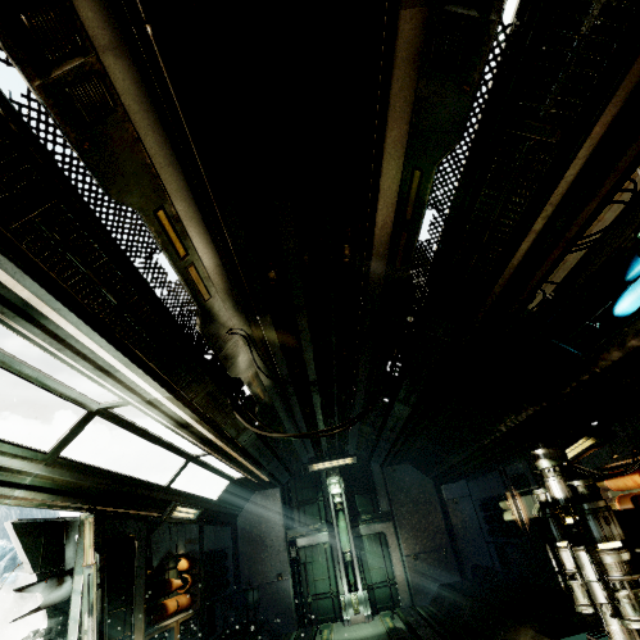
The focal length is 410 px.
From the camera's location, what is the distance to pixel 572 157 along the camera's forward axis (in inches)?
101

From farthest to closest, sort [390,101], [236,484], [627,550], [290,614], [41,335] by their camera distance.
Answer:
[290,614]
[236,484]
[627,550]
[41,335]
[390,101]

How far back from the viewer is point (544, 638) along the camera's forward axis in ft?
20.7

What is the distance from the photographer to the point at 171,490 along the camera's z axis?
8.21 metres

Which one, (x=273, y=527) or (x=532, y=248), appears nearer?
(x=532, y=248)

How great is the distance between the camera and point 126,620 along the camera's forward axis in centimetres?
657

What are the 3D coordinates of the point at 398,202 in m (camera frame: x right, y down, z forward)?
(0.69, -1.05, 3.60)

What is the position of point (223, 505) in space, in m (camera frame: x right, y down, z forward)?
(-2.78, 5.33, 12.00)

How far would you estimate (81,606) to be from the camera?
18.8 feet

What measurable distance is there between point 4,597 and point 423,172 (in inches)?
853

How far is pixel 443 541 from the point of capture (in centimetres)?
1359

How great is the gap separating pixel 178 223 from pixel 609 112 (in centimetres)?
304

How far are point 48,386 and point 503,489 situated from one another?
1122cm

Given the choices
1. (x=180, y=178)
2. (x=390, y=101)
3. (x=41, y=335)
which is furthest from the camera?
(x=41, y=335)

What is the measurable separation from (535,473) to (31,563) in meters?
9.61

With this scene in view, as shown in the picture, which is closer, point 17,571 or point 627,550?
point 627,550

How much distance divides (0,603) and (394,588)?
14.8 metres

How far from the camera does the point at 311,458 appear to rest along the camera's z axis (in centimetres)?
1496

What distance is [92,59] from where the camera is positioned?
217 cm

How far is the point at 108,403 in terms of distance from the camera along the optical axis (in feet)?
16.1

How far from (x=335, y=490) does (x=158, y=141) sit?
1326cm

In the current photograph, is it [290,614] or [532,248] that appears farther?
[290,614]

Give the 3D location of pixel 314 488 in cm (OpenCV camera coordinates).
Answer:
(-19, 582, 1451)
